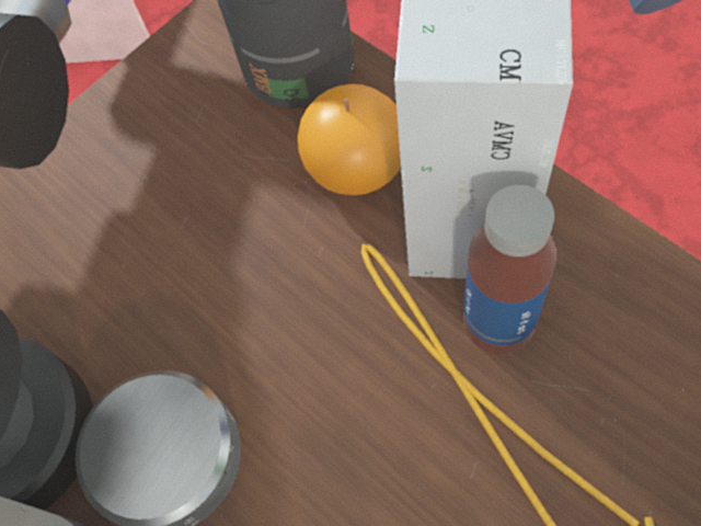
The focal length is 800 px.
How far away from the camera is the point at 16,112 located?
413 millimetres

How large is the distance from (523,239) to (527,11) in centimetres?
9.6

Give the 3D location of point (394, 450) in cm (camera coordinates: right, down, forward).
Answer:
(2.5, 10.6, 44.8)

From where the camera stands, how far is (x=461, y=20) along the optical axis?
1.080ft

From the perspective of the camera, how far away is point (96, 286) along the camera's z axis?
511mm

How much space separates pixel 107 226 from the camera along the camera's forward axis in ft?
1.738

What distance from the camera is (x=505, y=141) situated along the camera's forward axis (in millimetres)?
352

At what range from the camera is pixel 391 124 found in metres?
0.478

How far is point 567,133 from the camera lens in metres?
1.332

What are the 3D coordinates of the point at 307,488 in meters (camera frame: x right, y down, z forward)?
(-0.024, 0.125, 0.445)

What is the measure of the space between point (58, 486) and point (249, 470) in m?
0.105

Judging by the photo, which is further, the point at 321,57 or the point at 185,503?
the point at 321,57

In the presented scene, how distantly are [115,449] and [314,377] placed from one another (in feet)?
0.386

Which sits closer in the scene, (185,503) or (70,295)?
(185,503)

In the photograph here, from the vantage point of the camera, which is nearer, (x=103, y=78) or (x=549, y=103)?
(x=549, y=103)

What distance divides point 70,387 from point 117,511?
0.078 meters

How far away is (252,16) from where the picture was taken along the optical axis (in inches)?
18.55
